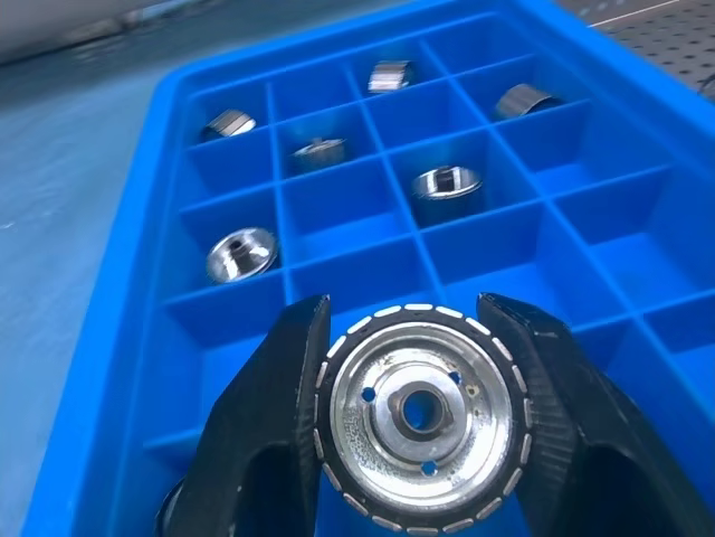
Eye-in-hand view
Q: What distance separates the spot at pixel x=513, y=308 from the camera, in centimeters?
A: Depth: 9.1 cm.
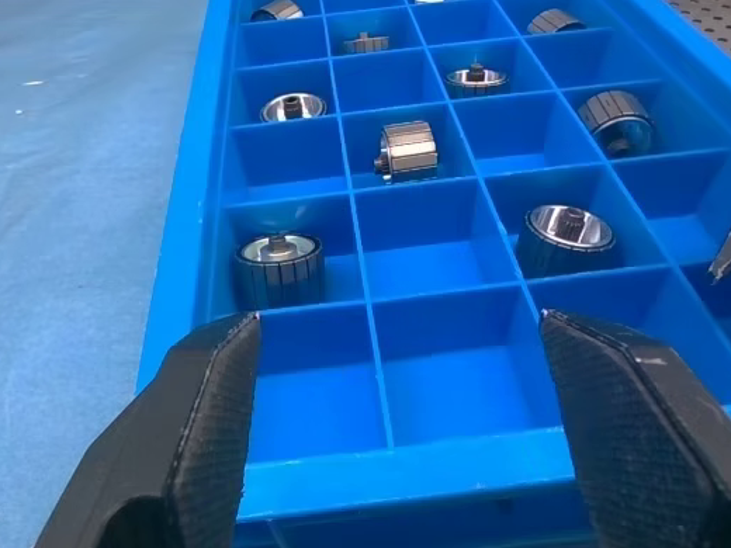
Q: What distance separates the spot at pixel x=392, y=3 from the camera, in centimeters?
A: Depth: 37.3 cm.
